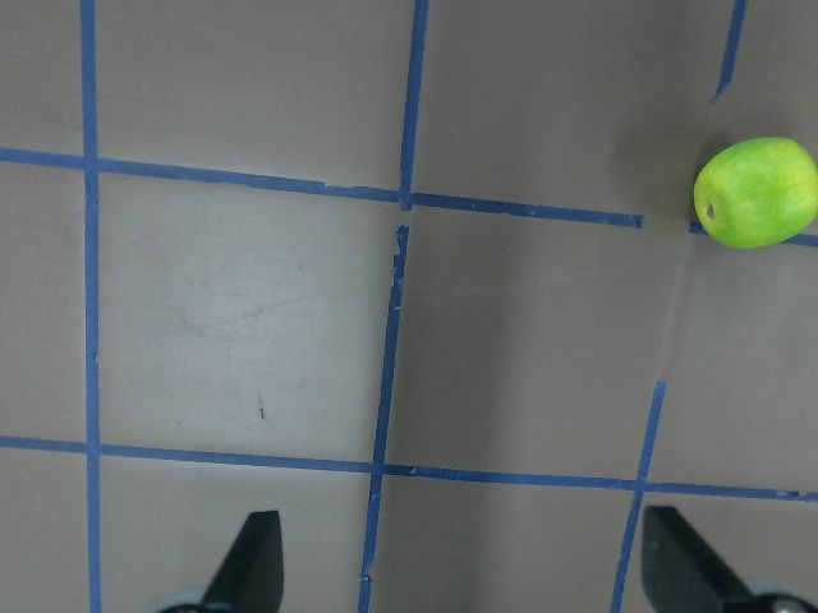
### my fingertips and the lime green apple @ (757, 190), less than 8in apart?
no

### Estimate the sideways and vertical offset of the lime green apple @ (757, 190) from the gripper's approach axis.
9.0in right, then 4.4in up

